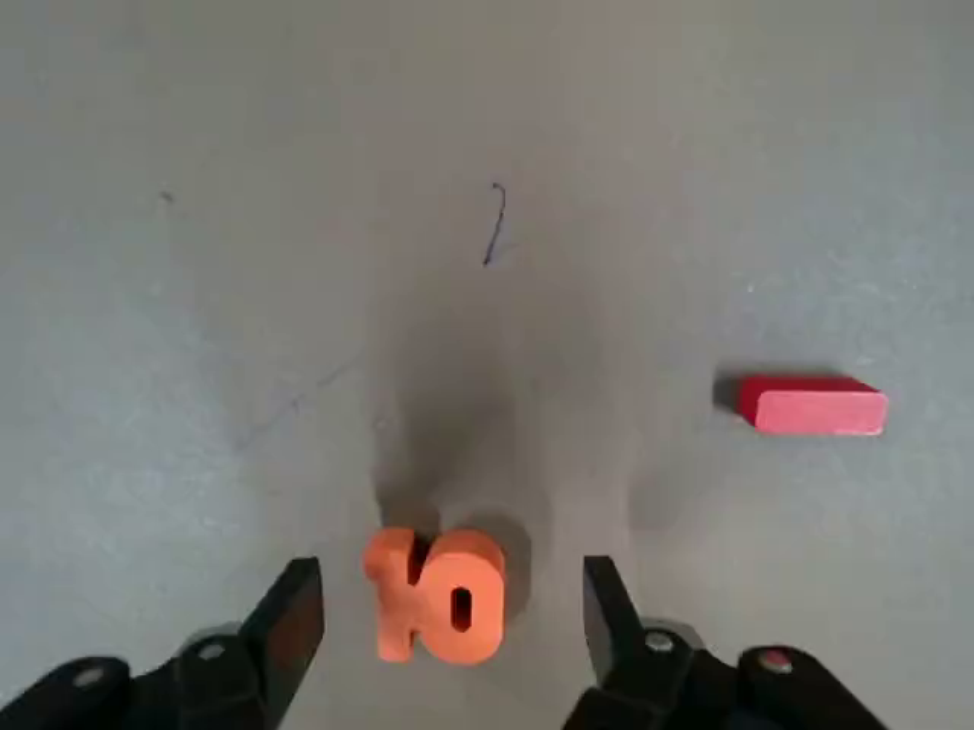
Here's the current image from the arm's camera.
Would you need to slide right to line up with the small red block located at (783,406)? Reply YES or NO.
YES
